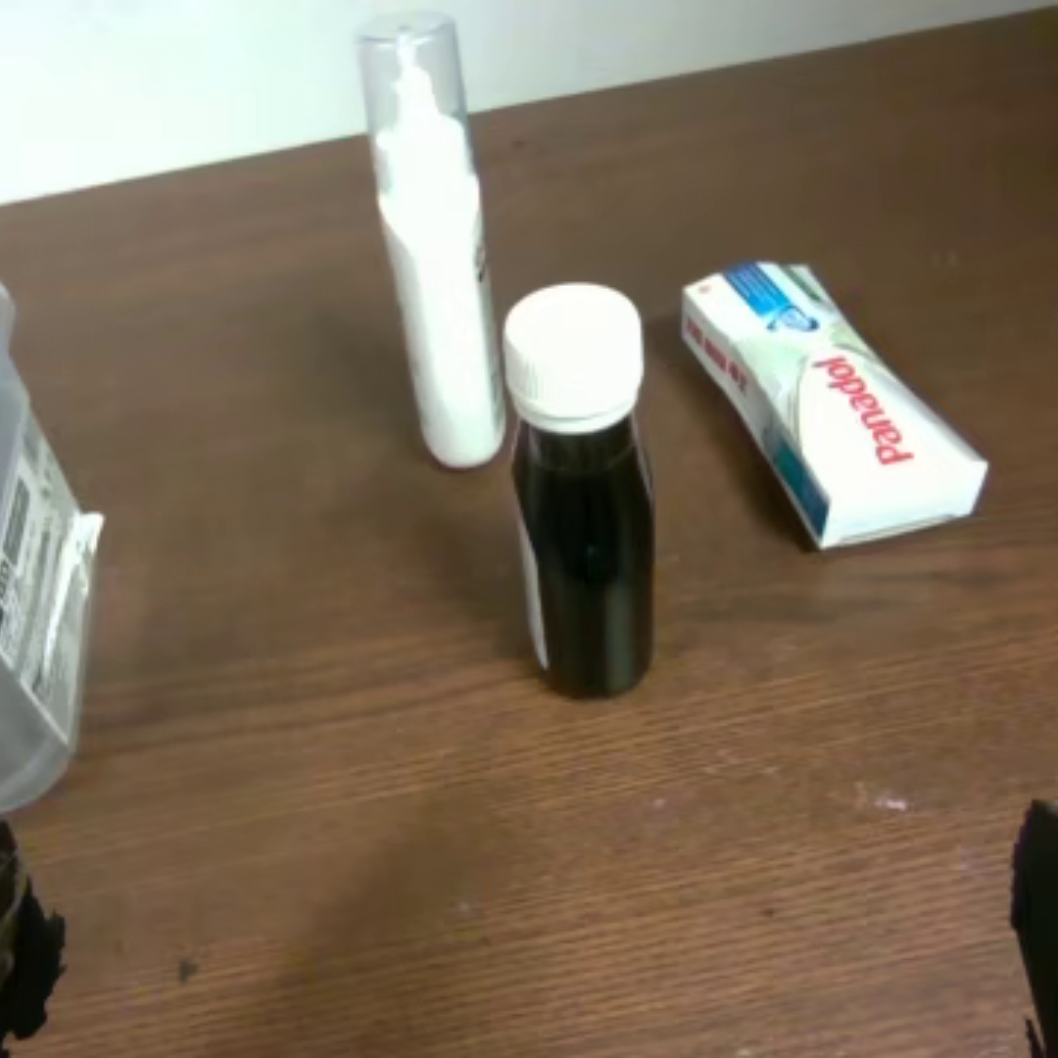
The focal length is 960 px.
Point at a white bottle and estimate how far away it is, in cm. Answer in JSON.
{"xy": [409, 42], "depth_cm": 26.7}
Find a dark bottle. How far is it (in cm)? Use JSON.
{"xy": [571, 327], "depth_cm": 20.6}
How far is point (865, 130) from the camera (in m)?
0.50
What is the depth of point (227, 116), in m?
0.56
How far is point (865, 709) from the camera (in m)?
0.26
